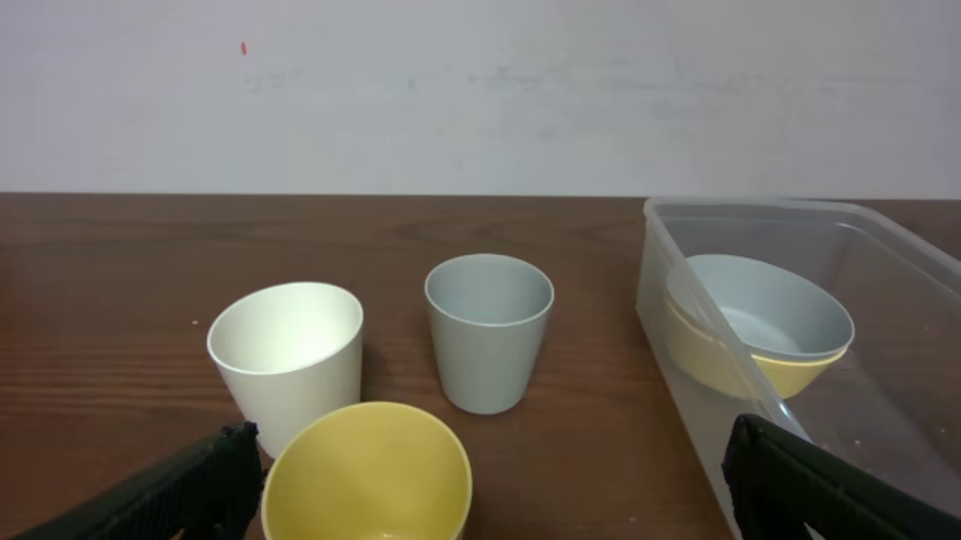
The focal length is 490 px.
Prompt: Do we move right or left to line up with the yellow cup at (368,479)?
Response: Left

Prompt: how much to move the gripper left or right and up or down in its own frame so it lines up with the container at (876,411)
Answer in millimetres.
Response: 267 mm to the right / 158 mm down

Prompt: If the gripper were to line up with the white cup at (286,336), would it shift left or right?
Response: Left

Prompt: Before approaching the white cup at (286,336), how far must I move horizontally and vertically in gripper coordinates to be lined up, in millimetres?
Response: 119 mm to the left / 92 mm down

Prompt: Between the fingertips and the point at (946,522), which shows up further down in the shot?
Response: The point at (946,522)

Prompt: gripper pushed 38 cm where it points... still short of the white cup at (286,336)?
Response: No

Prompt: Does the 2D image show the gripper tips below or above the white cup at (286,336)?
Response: Below

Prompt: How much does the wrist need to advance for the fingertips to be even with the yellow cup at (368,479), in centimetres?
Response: About 9.0 cm

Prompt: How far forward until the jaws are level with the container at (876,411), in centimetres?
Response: About 18.3 cm

